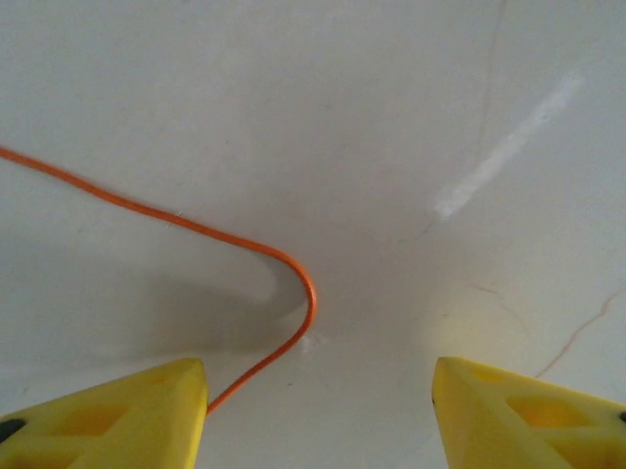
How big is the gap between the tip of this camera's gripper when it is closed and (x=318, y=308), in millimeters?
17

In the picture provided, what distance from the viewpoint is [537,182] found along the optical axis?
89 mm

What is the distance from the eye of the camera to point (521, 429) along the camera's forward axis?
0.196ft

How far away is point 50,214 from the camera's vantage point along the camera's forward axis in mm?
88

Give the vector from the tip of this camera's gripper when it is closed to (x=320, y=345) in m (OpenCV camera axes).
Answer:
(0.000, -0.006, 0.007)

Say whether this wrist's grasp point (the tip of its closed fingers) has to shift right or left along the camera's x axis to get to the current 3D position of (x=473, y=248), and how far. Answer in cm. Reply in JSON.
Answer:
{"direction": "right", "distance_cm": 3.8}

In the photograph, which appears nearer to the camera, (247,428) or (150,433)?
(150,433)

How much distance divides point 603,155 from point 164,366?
111 mm

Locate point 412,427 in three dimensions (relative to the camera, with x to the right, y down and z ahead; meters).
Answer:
(0.028, 0.056, 0.110)

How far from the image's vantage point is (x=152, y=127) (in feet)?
0.271

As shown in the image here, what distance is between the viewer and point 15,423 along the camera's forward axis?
64 mm

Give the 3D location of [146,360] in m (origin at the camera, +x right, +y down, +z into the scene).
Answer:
(-0.044, 0.033, 0.100)

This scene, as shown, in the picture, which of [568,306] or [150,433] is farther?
[568,306]

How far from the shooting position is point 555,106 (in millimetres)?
84

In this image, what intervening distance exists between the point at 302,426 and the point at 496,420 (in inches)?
2.40

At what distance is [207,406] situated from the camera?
0.337 feet

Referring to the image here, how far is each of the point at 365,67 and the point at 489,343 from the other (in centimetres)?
7.7

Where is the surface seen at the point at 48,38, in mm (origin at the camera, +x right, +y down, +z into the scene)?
(-53, -39, 77)

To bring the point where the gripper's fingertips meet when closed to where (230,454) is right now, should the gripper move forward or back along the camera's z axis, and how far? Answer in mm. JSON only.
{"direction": "forward", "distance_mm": 17}

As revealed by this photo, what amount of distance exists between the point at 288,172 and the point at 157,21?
0.040m

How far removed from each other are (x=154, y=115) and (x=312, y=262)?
4.8 cm

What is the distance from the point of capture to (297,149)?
85 mm

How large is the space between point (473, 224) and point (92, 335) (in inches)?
3.90

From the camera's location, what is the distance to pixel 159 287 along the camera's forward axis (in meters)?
0.094
